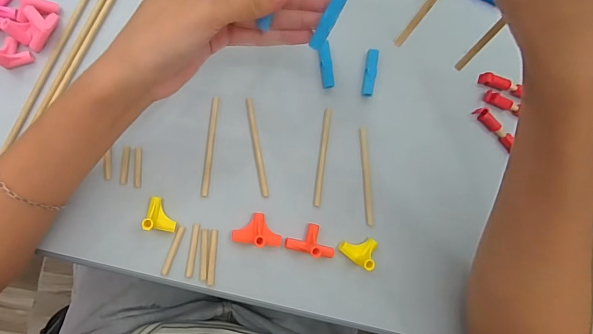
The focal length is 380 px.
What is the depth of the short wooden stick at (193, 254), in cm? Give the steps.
Edge pixels: (197, 223), (188, 278)
True span ≈ 4.7 cm
Span in the image = sqrt((197 - 188)^2 + (278 - 223)^2) = 56 px
Distance = focal length * true span / span in the image = 380 * 4.7 / 56 = 31.9 cm
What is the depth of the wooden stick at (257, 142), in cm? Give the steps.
Edge pixels: (247, 98), (265, 197)
True span ≈ 8.8 cm
Span in the image = sqrt((265 - 247)^2 + (197 - 98)^2) = 101 px
Distance = focal length * true span / span in the image = 380 * 8.8 / 101 = 33.1 cm
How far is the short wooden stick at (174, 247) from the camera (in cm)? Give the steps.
Edge pixels: (182, 225), (163, 275)
True span ≈ 4.5 cm
Span in the image = sqrt((182 - 163)^2 + (275 - 225)^2) = 53 px
Distance = focal length * true span / span in the image = 380 * 4.5 / 53 = 32.3 cm
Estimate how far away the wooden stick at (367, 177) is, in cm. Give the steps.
Edge pixels: (362, 127), (370, 227)
True span ≈ 8.9 cm
Span in the image = sqrt((370 - 362)^2 + (227 - 127)^2) = 100 px
Distance = focal length * true span / span in the image = 380 * 8.9 / 100 = 33.8 cm
